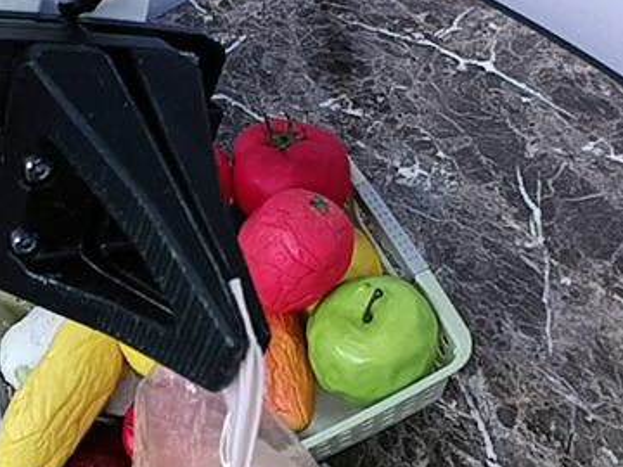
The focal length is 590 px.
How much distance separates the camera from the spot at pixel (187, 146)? The camera is 13 centimeters from the spot at pixel (187, 146).
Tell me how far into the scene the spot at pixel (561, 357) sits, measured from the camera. 40 centimeters.
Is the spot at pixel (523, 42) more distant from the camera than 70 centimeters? No
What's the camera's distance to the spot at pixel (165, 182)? 12 centimeters, roughly.
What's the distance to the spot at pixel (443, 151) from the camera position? That's 51 centimeters.
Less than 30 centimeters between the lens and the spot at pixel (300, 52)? No
